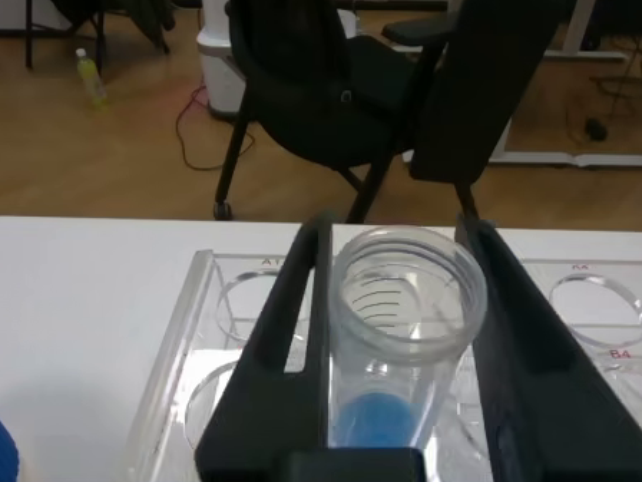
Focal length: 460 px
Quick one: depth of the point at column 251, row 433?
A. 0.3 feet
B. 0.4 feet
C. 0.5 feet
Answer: A
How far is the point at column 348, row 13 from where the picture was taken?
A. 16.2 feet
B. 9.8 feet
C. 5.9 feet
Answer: C
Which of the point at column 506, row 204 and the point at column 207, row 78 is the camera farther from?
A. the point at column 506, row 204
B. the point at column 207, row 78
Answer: B
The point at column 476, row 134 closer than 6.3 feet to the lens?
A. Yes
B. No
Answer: A
